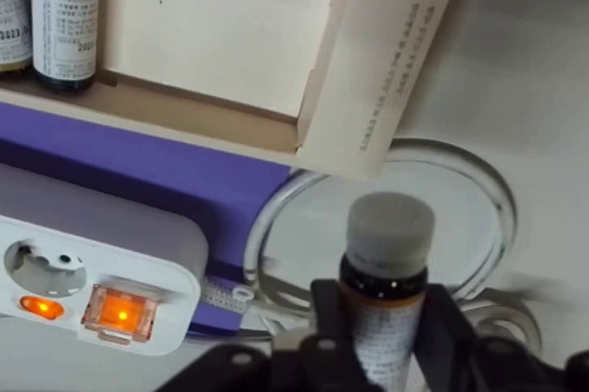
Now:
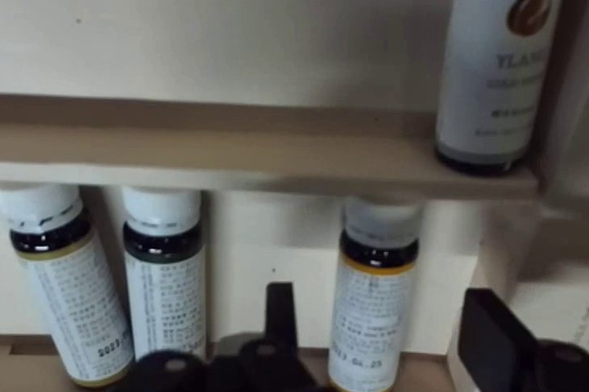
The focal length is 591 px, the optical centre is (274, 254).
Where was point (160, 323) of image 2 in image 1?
[55, 10]
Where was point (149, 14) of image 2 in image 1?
out of view
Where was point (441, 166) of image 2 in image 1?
out of view
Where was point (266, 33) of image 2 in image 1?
out of view
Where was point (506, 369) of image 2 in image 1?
on the gripper
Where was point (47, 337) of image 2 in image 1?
out of view
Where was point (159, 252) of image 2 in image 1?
out of view
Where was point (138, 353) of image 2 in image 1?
[34, 46]
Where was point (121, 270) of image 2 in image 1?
out of view
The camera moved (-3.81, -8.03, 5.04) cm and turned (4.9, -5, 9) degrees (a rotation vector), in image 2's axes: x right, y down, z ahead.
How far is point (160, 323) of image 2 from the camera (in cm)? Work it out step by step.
Same point in image 1: (55, 10)
Lens distortion: small
With the camera's turn undone = (55, 10) rotated by (-4.9, 5, -9) degrees = (88, 104)
Shift in y = 104 - 323 = -219 px
Pixels from centre = 104 - 254 = -150 px
Depth = (focal length * move down - pixels from centre * move ahead) / shift = (591 * (-8.03) - (-150) * 5.04) / (-219) = (-4745.73 - (-756)) / (-219) = -3989.73 / (-219) = 18.2 cm
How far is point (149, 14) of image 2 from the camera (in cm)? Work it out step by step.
Same point in image 1: out of view, so can't triangulate
Depth: about 14.9 cm
